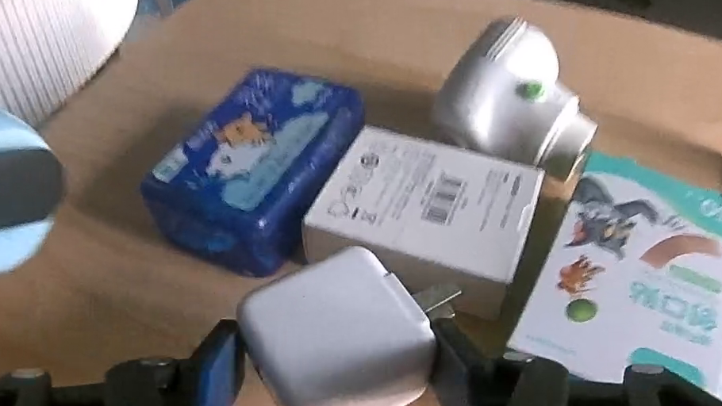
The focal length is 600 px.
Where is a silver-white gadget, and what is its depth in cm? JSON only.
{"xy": [511, 101], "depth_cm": 21.6}
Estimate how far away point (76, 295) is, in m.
0.212
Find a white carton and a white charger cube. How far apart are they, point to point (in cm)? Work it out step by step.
White carton: pixel (428, 208), depth ≈ 19.9 cm
White charger cube: pixel (338, 346), depth ≈ 12.1 cm
Offset in the image plane ≈ 4.1 cm
Depth offset = 19.9 - 12.1 = 7.8 cm
Distance = √(offset in the image plane² + depth offset²) = √(4.1² + 7.8²) = 8.8 cm
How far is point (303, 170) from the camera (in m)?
0.211
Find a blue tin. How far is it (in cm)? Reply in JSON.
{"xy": [253, 168], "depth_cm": 21.1}
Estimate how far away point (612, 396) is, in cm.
8.2
